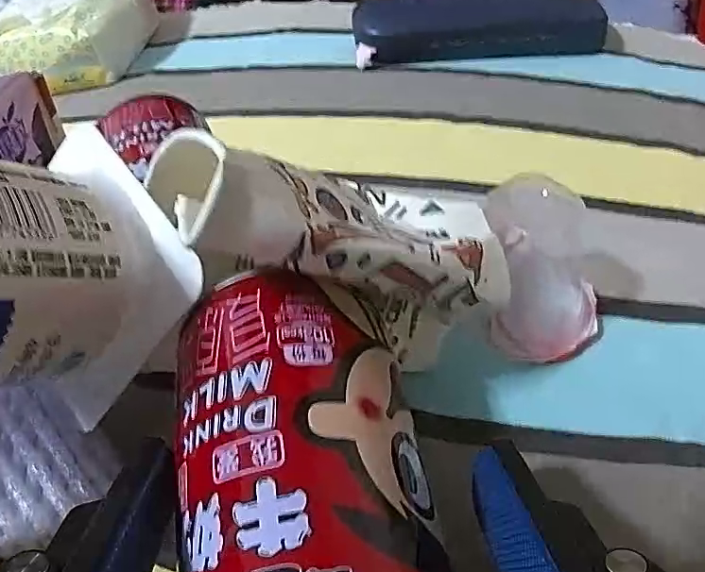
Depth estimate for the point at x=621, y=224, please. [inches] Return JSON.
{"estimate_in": 7.7}
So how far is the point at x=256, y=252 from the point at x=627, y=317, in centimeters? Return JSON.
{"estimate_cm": 11.9}
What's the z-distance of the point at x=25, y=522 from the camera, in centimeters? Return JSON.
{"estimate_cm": 11.0}
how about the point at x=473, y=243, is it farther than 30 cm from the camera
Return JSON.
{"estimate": false}
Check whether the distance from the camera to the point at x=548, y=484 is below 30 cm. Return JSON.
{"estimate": true}
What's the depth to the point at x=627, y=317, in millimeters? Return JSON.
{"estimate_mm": 165}
